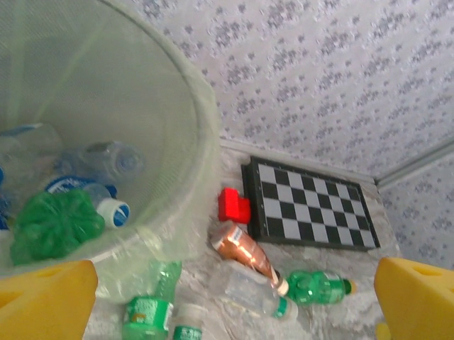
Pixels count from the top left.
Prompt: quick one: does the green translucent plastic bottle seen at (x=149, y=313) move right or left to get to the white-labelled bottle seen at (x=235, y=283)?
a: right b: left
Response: a

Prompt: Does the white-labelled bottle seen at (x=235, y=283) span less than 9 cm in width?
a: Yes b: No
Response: a

